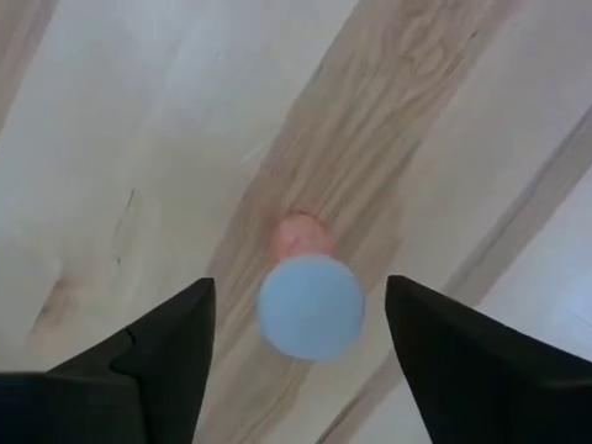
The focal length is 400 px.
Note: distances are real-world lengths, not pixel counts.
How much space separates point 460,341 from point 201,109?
11.3cm

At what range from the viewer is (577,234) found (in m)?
0.163

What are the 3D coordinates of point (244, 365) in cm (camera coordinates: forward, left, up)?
(17.0, 2.2, -6.2)

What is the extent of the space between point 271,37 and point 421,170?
7.3cm

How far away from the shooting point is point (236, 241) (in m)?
0.156

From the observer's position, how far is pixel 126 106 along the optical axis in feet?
0.463

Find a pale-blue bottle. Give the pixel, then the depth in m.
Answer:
(311,306), 0.098 m

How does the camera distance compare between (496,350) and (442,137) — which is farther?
(442,137)

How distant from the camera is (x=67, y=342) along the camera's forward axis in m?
0.163

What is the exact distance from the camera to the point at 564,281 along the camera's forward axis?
16.8 centimetres

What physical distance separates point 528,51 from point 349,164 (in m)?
0.072

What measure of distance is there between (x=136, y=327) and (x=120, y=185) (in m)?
0.090

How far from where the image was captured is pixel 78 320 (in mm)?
160

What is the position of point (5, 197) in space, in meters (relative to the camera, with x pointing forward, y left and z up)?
(0.146, 0.113, 0.009)

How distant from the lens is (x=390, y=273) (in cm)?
16.3

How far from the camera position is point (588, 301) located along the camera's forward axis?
0.560 feet

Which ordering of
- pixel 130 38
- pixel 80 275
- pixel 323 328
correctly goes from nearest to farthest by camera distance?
pixel 323 328
pixel 130 38
pixel 80 275

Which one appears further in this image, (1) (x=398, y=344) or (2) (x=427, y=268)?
(2) (x=427, y=268)
